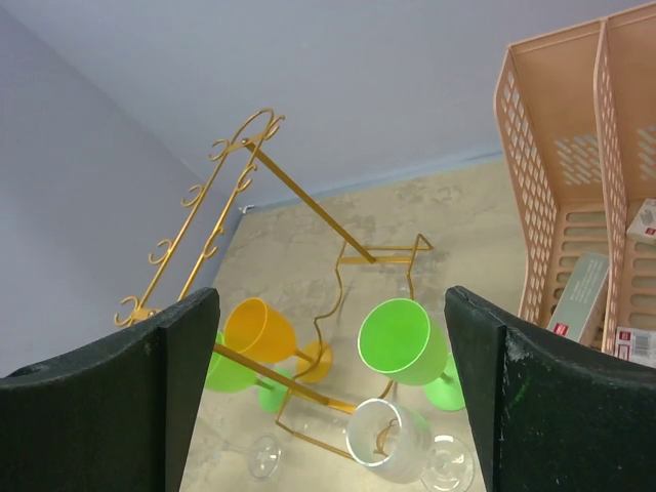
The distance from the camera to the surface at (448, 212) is sixty-nine centimetres.
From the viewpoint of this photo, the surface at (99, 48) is seventy-six centimetres away.
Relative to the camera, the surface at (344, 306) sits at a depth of seventy-one centimetres.
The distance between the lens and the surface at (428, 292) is sixty-two centimetres.
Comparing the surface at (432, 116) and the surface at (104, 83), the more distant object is the surface at (104, 83).
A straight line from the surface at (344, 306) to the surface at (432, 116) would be thirty-six centimetres long.
